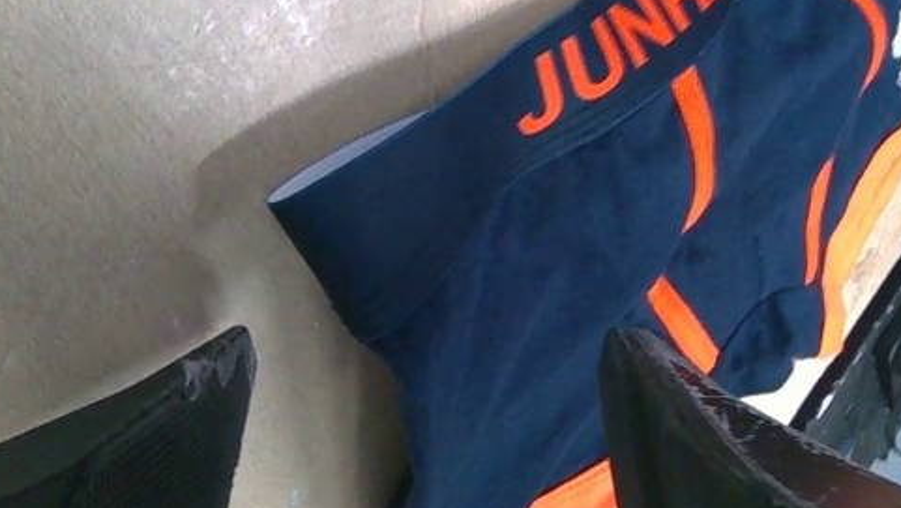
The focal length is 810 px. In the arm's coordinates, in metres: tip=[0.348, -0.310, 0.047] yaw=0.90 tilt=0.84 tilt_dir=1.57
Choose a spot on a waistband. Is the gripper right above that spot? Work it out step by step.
Waistband: pixel (377, 212)
Where the gripper would land: (387, 312)
Gap right in the picture: about -0.001 m
Gap up in the picture: about 0.022 m
Picture right, in the arm's axes = (cos(yaw), sin(yaw)) = (cos(0.90), sin(0.90)) = (0.622, 0.783)
Picture up, in the arm's axes = (-sin(yaw), cos(yaw)) = (-0.783, 0.622)
Move = gap right * picture right + gap up * picture up = -0.001 * (0.622, 0.783) + 0.022 * (-0.783, 0.622) = (-0.018, 0.013) m
Goal = tip + move = (0.348, -0.310) + (-0.018, 0.013) = (0.330, -0.297) m
Distance to move = sqrt((-0.018)^2 + 0.013^2) = 0.022 m
Lined up (within 0.02 m)? 0.022 >= 0.02, so no
